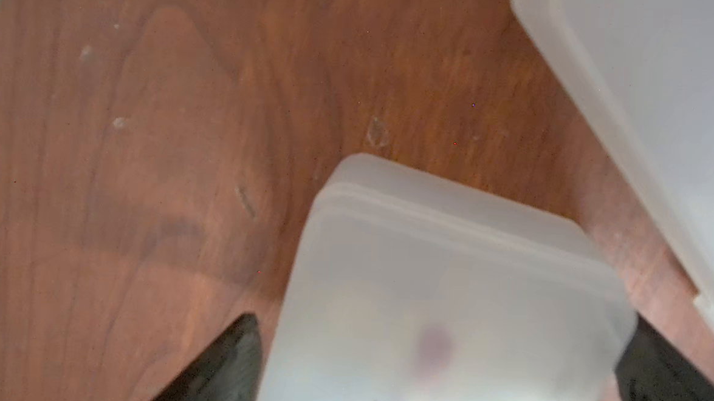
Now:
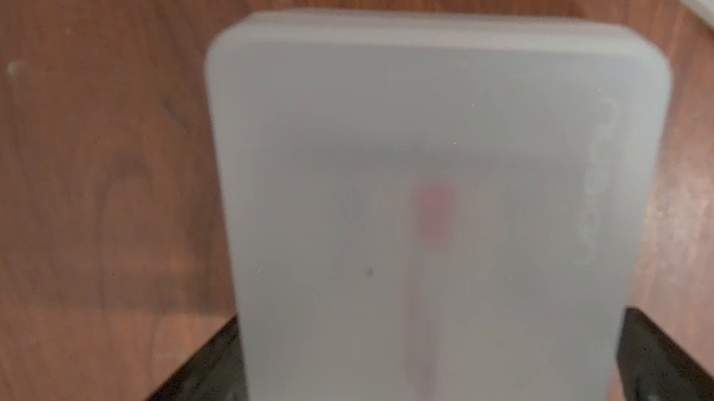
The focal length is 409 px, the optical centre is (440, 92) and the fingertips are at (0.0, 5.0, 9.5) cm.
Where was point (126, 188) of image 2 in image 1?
[175, 244]
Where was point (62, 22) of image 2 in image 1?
[180, 101]
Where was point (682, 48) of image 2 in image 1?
[657, 273]
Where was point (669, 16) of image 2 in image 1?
[655, 246]
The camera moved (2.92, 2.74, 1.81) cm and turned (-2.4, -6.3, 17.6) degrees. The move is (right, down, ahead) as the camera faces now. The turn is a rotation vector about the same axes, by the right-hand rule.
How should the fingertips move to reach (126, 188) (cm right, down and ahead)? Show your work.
Same point in image 1: (175, 244)
Lens distortion: small
Corrected for the turn = (175, 244) rotated by (2.4, 6.3, -17.6) degrees = (288, 278)
Disparity in x = 288 - 126 = 162 px
Pixels from centre = 288 - 440 = -152 px
Depth = (focal length * move right - pixels from centre * move ahead) / disparity = (409 * 2.92 - (-152) * 1.81) / 162 = (1194.28 - (-275.12)) / 162 = 1469.4 / 162 = 9.1 cm
Right of the camera = (x - centre x) * depth / focal length = (126 - 440) * 9.1 / 409 = -7.0 cm
Down from the camera = (y - centre y) * depth / focal length = (188 - 92) * 9.1 / 409 = 2.1 cm
From the fingertips = (right, down, depth) - fingertips = (-7.0, 2.1, 9.1) - (0.0, 5.0, 9.5) = (-7.0, -2.9, -0.4) cm
Is that point where the fingertips would close? no
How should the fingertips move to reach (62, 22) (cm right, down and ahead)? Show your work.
Same point in image 1: (180, 101)
Lens distortion: small
Corrected for the turn = (180, 101) rotated by (2.4, 6.3, -17.6) degrees = (251, 151)
Disparity in x = 251 - 62 = 189 px
Pixels from centre = 251 - 440 = -189 px
Depth = (focal length * move right - pixels from centre * move ahead) / disparity = (409 * 2.92 - (-189) * 1.81) / 189 = (1194.28 - (-342.09)) / 189 = 1536.37 / 189 = 8.1 cm
Right of the camera = (x - centre x) * depth / focal length = (62 - 440) * 8.1 / 409 = -7.5 cm
Down from the camera = (y - centre y) * depth / focal length = (22 - 92) * 8.1 / 409 = -1.4 cm
From the fingertips = (right, down, depth) - fingertips = (-7.5, -1.4, 8.1) - (0.0, 5.0, 9.5) = (-7.5, -6.4, -1.4) cm
Is that point where the fingertips would close? no
